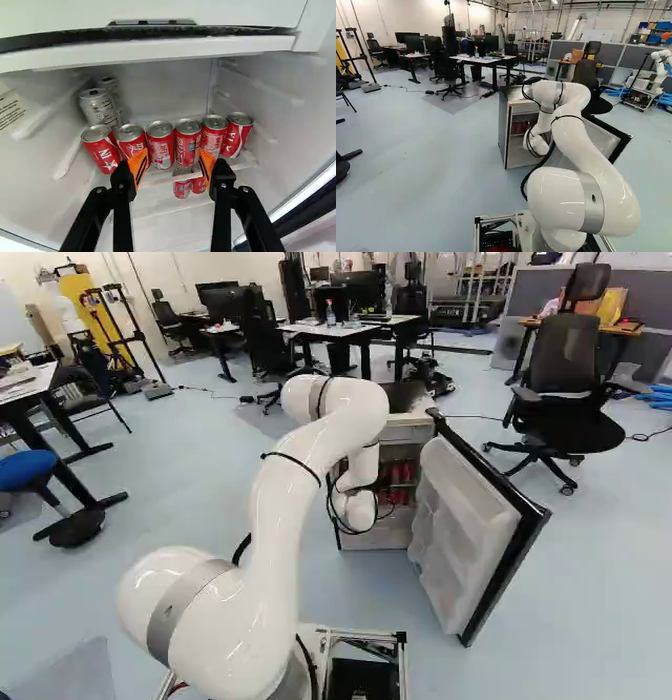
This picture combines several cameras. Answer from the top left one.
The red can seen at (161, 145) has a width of fifty-one millimetres.
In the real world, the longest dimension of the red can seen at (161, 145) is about one hundred nine millimetres.
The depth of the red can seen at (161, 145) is two hundred forty millimetres.
